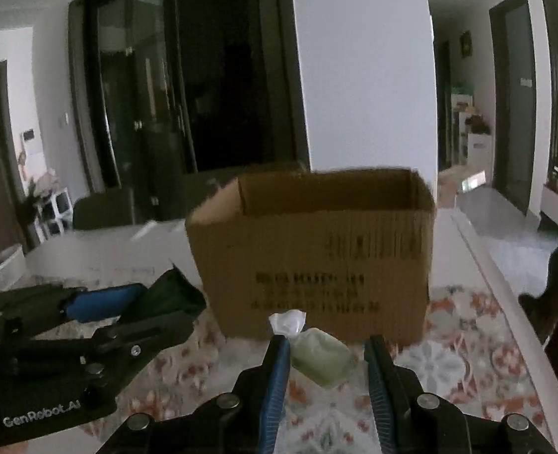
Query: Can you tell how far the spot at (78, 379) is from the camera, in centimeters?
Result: about 8 centimeters
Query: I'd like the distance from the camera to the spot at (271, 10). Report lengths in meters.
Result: about 1.28 meters
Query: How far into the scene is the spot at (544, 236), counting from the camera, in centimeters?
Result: about 170 centimeters
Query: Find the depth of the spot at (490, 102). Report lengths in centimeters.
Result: about 264 centimeters
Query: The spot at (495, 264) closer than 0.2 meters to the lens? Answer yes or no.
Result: no
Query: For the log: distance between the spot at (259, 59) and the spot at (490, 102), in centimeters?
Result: about 274 centimeters
